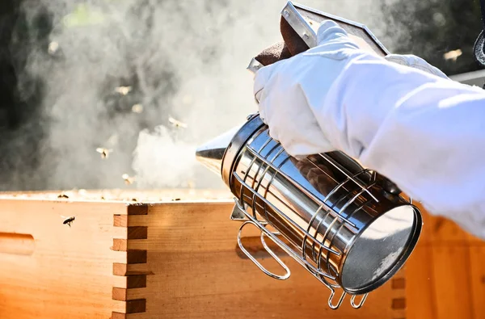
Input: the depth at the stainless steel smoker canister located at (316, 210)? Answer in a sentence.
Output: The stainless steel smoker canister located at (316, 210) appears at a camera distance of 0.713 metres.
